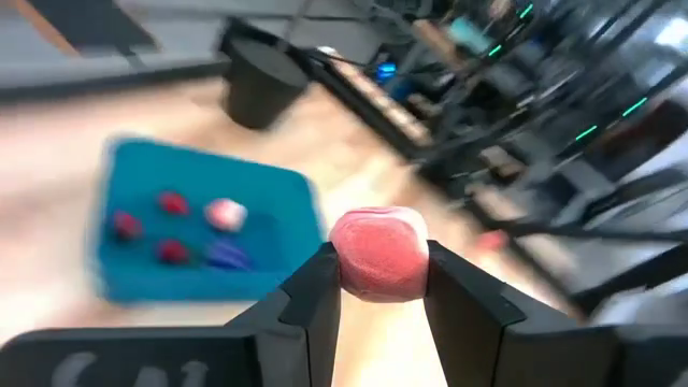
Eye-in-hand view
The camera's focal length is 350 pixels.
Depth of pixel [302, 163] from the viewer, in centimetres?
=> 51.8 cm
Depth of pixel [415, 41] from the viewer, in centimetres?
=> 192.1 cm
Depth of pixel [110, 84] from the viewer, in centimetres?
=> 39.6 cm
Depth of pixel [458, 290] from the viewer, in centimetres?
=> 7.6 cm
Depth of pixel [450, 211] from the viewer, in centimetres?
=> 68.4 cm
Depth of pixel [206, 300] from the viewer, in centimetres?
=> 30.5 cm
